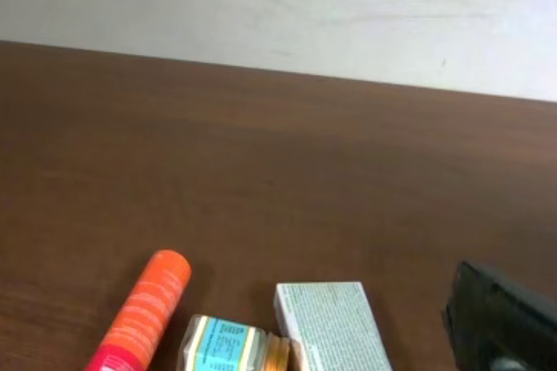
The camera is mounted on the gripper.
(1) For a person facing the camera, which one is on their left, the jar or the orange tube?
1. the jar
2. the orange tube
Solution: 1. the jar
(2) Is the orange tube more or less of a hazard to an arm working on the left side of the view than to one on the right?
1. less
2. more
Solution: 2. more
